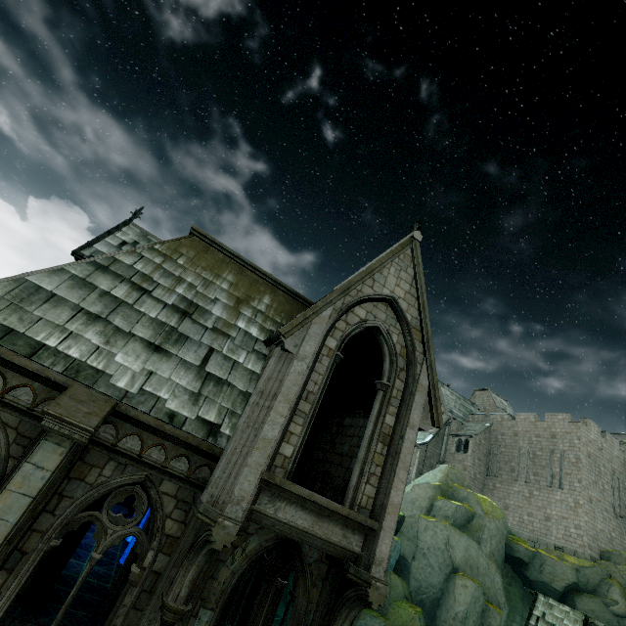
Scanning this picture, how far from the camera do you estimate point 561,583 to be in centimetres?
2202

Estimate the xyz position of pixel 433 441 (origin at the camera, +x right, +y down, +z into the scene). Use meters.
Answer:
(15.04, 16.01, 38.97)

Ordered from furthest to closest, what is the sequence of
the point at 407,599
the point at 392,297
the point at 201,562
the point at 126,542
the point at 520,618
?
the point at 520,618 > the point at 407,599 > the point at 126,542 > the point at 392,297 > the point at 201,562

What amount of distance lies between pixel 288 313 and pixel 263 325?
52.9 inches

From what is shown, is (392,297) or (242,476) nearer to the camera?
(242,476)

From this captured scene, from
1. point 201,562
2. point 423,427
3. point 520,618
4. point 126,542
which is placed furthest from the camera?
point 520,618

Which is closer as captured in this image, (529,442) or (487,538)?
(487,538)

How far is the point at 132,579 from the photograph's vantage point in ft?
20.7

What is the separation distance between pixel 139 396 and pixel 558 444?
38.9 metres

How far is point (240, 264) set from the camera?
11.7 meters

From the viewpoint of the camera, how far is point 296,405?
7.50 meters

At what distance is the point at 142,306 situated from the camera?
8367mm

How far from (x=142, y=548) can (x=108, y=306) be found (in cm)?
548

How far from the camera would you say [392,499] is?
7.70 meters

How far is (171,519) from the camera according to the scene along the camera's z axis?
22.2ft

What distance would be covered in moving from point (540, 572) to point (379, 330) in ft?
87.1

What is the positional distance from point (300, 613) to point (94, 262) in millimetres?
10182

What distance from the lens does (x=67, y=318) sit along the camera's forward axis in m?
7.14

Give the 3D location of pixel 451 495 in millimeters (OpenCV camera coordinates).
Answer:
(11808, 15563, 26703)

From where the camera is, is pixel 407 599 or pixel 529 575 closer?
pixel 407 599

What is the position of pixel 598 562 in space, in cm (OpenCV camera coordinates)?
(2144, 1879, 2353)

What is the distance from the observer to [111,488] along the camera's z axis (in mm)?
6605

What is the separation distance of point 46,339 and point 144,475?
3571 millimetres
